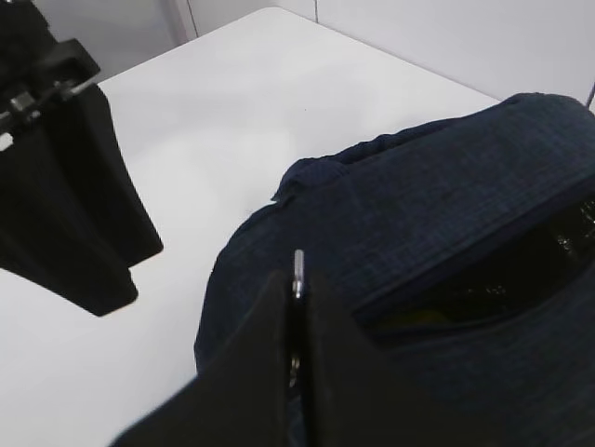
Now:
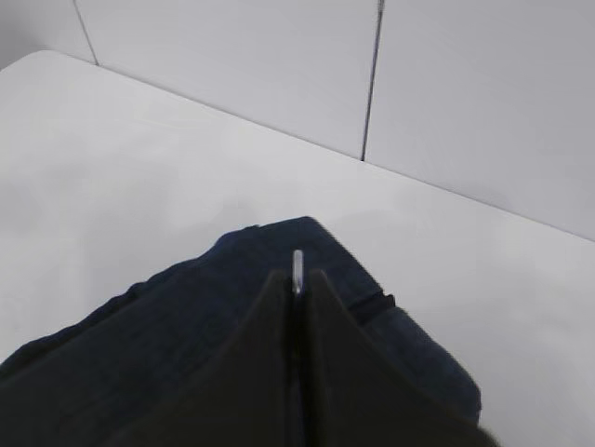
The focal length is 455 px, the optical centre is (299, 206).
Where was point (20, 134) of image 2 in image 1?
[255, 73]
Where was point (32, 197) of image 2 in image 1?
[262, 122]
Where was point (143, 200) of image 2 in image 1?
[353, 138]
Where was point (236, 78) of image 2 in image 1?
[457, 40]
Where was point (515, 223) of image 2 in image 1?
out of view
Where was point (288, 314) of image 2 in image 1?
on the gripper
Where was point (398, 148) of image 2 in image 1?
out of view
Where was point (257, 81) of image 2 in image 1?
[480, 44]
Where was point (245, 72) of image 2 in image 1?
[469, 34]
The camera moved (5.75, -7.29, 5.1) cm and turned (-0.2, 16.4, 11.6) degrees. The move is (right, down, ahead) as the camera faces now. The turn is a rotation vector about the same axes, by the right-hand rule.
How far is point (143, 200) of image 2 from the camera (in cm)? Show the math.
Same point in image 1: (353, 138)
Lens distortion: small
With the camera's turn undone = (353, 138) rotated by (0.2, -16.4, -11.6) degrees = (207, 139)
Shift in x = 207 − 143 = 64 px
Pixels from centre = 207 − 299 = -92 px
Depth = (focal length × move right − pixels from centre × move ahead) ÷ shift = (455 × 5.75 − (-92) × 5.1) ÷ 64 = (2616.25 − (-469.2)) ÷ 64 = 3085.45 ÷ 64 = 48.2 cm
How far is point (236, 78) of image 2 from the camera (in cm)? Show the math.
Same point in image 1: (457, 40)
Lens distortion: small
With the camera's turn undone = (457, 40) rotated by (0.2, -16.4, -11.6) degrees = (287, 31)
Shift in x = 287 − 236 = 51 px
Pixels from centre = 287 − 299 = -12 px
Depth = (focal length × move right − pixels from centre × move ahead) ÷ shift = (455 × 5.75 − (-12) × 5.1) ÷ 51 = (2616.25 − (-61.2)) ÷ 51 = 2677.45 ÷ 51 = 52.5 cm
